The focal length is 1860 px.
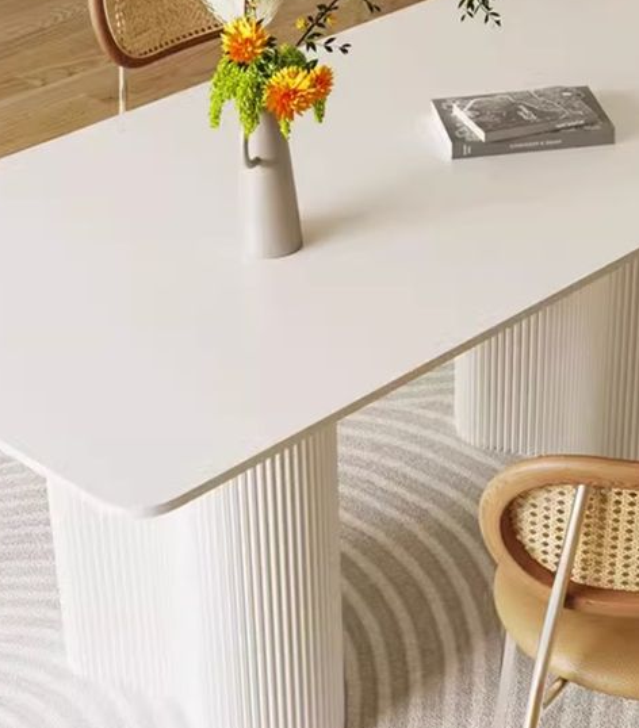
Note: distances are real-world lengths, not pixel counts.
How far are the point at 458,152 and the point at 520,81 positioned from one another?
290mm

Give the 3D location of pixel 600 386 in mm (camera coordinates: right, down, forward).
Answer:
(451, 36, 2992)

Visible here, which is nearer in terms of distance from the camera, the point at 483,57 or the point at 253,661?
the point at 253,661

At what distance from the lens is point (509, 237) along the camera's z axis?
234 centimetres

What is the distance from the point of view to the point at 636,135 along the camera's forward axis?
2.59 m

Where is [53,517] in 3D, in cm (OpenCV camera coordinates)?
(-37, 21, 259)

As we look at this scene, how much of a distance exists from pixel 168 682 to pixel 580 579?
863mm

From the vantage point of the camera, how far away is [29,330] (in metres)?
2.20

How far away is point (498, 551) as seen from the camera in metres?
2.04

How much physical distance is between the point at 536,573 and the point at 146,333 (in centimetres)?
53

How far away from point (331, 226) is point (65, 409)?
20.2 inches

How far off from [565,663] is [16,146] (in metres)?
2.59

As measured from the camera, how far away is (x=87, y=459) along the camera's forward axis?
196cm

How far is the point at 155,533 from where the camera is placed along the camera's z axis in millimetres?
2493

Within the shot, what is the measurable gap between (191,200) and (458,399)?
2.86 feet

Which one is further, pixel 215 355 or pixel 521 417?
pixel 521 417

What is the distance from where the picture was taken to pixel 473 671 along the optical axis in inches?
107

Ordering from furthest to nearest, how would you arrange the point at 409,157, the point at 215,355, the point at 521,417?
the point at 521,417, the point at 409,157, the point at 215,355

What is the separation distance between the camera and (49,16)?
511cm

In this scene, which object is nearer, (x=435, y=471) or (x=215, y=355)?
(x=215, y=355)

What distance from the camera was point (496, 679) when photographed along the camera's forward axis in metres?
2.70

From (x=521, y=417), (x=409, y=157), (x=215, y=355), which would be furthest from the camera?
(x=521, y=417)

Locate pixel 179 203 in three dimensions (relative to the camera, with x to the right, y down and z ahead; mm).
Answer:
(-187, -214, 2479)
